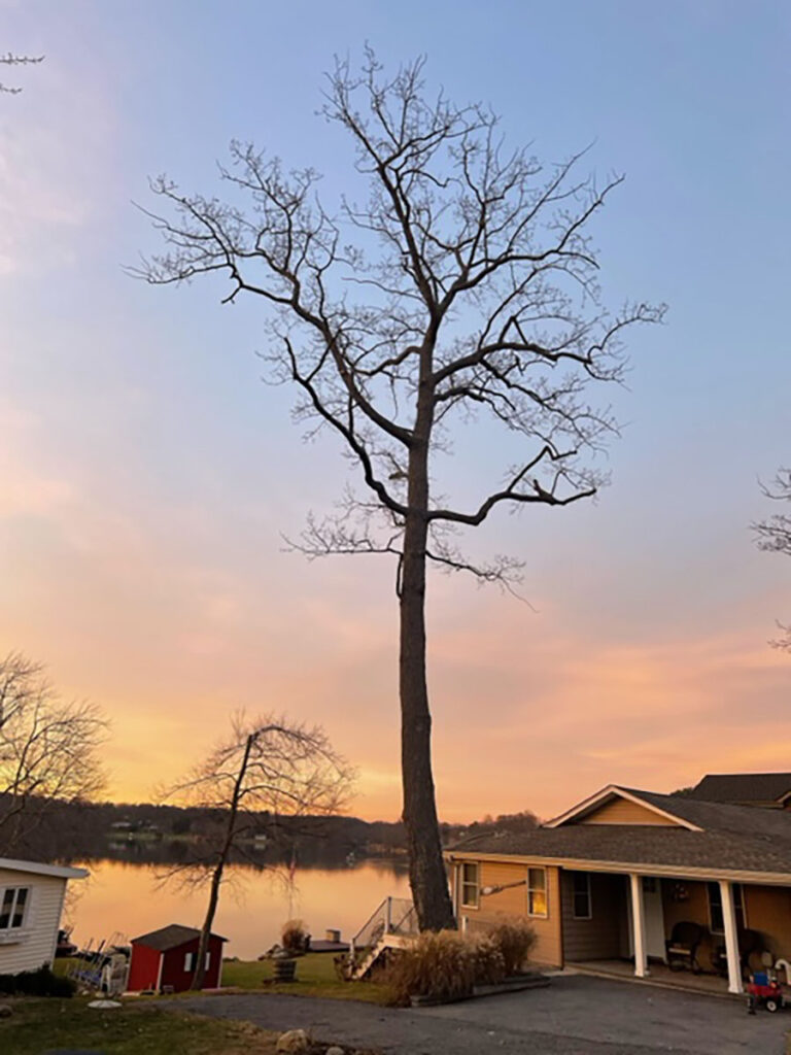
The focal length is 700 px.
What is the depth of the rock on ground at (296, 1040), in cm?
580.9
